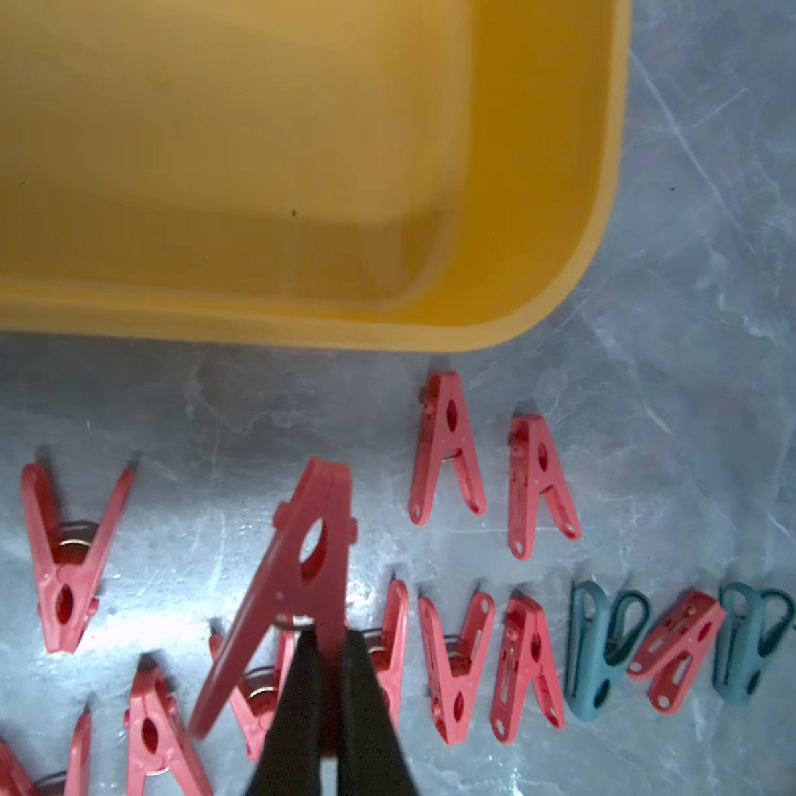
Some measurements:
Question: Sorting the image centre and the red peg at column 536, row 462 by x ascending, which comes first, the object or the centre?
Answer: The centre

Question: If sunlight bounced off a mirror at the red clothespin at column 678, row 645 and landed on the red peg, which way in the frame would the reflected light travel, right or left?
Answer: Left

